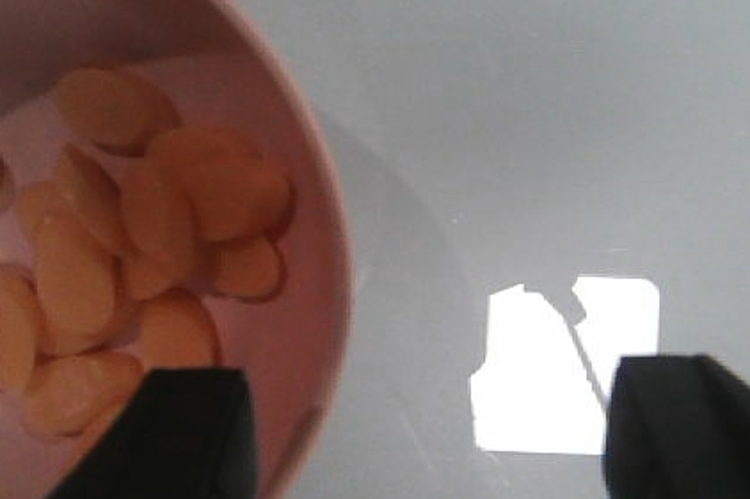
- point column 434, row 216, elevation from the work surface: 0 millimetres
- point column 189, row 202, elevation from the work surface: 19 millimetres
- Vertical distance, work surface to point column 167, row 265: 21 millimetres
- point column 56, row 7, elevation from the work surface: 19 millimetres
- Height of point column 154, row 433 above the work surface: 118 millimetres
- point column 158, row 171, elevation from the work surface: 18 millimetres
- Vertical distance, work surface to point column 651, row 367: 104 millimetres
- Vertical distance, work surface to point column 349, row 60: 0 millimetres
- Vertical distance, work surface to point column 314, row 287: 32 millimetres
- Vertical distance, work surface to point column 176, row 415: 115 millimetres
